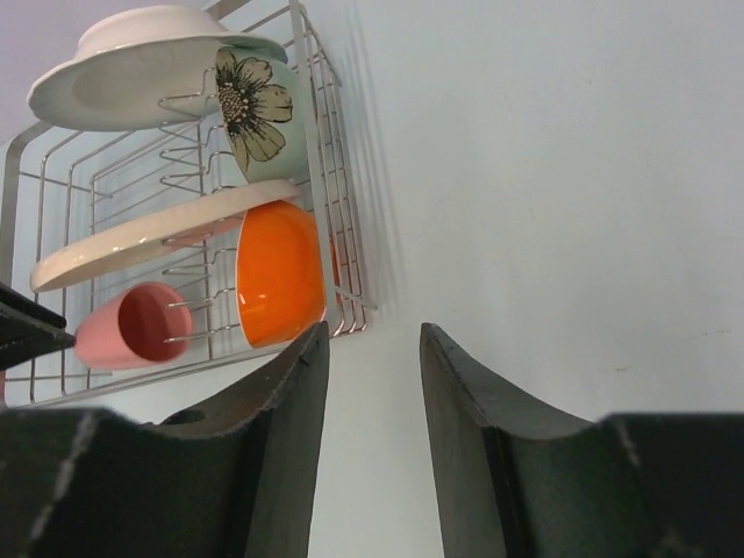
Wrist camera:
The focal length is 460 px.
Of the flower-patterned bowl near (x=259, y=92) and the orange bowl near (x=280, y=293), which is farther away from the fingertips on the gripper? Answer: The flower-patterned bowl.
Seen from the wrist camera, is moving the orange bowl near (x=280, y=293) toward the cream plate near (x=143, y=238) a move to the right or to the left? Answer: Left.
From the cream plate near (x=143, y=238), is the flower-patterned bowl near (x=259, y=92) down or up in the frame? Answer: Up.
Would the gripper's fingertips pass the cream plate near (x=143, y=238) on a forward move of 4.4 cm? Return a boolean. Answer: False
